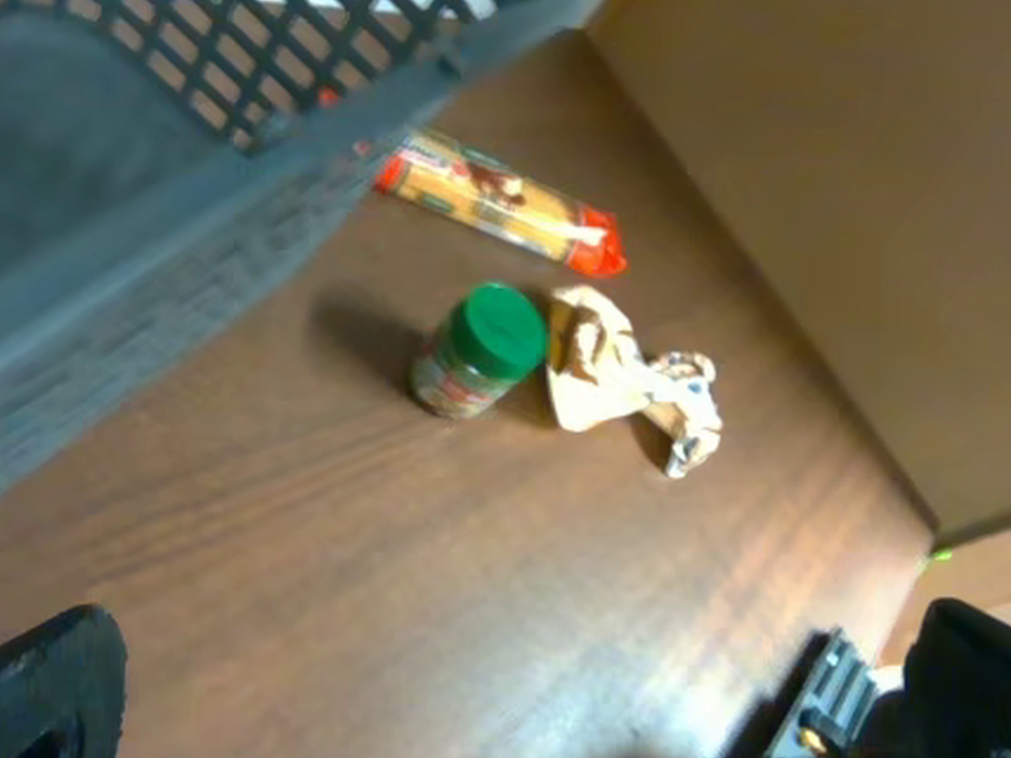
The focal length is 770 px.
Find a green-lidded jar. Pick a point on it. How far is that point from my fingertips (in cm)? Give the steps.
Where the fingertips would meet: pixel (531, 647), depth: about 9.5 cm
Green-lidded jar: pixel (485, 348), depth: about 49.8 cm
Ahead = object depth - fingertip depth = 49.8 - 9.5 = 40.3 cm
Right of the fingertips: about -3.4 cm
Down from the fingertips: about -5.1 cm
Total distance = sqrt(ahead^2 + right^2 + down^2) = sqrt(40.3^2 + (-3.4)^2 + (-5.1)^2) = 40.8 cm
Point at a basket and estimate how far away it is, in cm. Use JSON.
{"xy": [76, 164], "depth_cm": 44.8}
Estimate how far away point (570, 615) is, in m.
0.535
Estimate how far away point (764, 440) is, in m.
0.800
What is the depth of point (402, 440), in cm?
52.5
